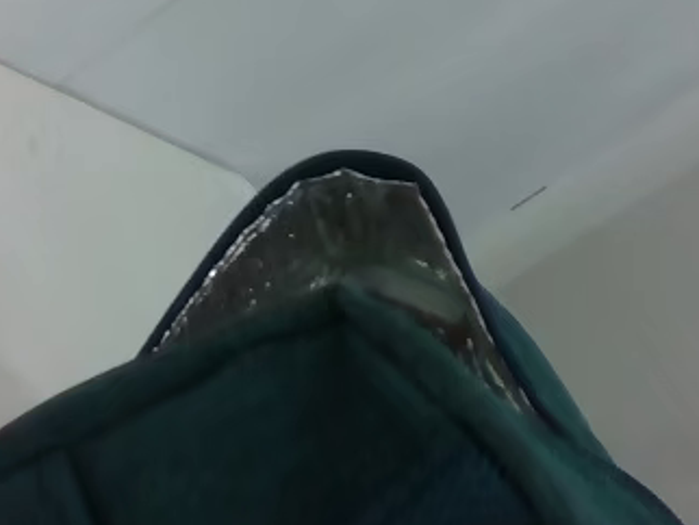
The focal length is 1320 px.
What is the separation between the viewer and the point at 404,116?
94.1 centimetres

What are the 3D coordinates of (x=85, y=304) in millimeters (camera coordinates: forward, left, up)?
(547, 109, -18)

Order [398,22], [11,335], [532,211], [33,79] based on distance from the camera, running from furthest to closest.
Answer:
[532,211] → [398,22] → [33,79] → [11,335]

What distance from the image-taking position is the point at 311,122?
86.1 centimetres

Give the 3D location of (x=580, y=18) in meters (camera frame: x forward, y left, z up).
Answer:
(0.951, -0.165, 0.174)

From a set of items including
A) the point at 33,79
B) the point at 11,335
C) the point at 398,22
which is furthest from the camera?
the point at 398,22

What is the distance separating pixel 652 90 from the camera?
1226 millimetres

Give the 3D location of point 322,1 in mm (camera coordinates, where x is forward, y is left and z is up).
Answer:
(716, 15, 141)

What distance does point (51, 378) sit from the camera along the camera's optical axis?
0.482m

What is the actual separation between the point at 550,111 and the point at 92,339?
2.168 ft

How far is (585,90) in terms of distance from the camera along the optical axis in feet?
3.651

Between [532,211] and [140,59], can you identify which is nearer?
[140,59]

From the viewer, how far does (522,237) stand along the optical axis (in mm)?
1512

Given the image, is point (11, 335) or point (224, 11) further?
point (224, 11)

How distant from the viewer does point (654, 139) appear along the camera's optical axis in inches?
55.88

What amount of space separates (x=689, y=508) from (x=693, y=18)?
2.497 feet

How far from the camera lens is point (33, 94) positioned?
0.625 meters

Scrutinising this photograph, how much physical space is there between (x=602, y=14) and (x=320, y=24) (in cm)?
30.6

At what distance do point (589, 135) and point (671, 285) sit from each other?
1.557 feet

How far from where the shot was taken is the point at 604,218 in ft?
5.450

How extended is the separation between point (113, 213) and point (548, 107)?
0.556 m

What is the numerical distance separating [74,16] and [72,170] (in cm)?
7.1

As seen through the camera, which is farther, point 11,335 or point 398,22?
point 398,22
